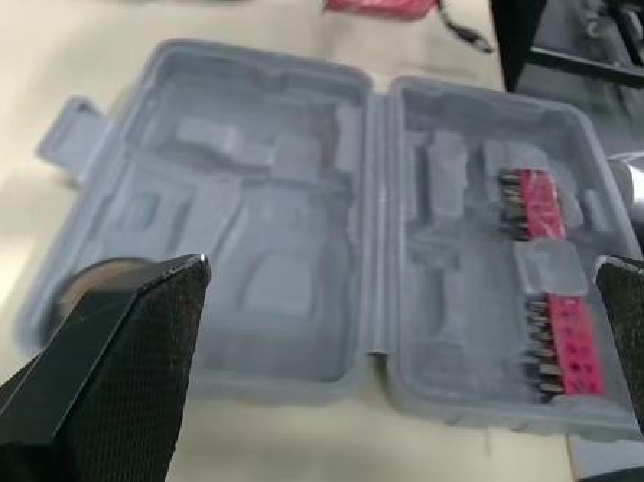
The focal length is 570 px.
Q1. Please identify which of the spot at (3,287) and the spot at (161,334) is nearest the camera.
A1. The spot at (161,334)

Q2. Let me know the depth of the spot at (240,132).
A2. 29.6 centimeters

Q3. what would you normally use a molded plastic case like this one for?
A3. it's normally used to store and carry tools and their small parts.

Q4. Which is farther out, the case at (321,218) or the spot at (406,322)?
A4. The case at (321,218)

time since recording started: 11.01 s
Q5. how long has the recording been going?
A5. it's been going for 11.01 s.

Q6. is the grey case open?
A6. yes, the grey case is lying open.

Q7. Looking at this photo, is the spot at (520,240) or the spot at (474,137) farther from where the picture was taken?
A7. The spot at (474,137)

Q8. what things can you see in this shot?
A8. there's an open grey plastic case, pinkish-red holders with metal bits, a brown round object, a red item near a black cable, and a pale tabletop.

